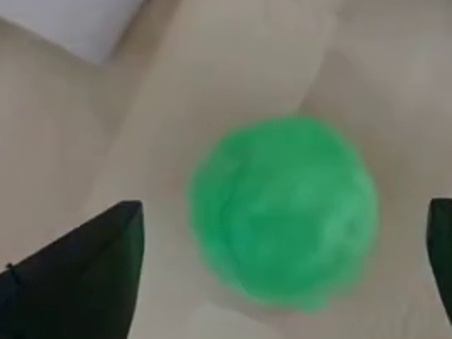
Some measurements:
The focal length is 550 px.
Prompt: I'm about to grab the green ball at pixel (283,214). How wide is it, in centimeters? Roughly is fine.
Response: It measures about 5 cm.

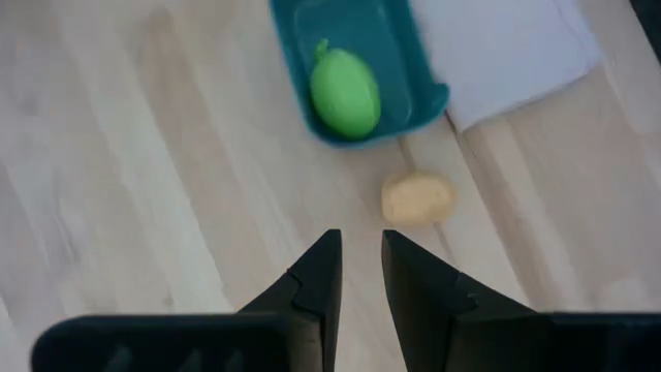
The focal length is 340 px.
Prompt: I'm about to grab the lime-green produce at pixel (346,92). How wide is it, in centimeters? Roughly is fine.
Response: It measures about 7 cm.

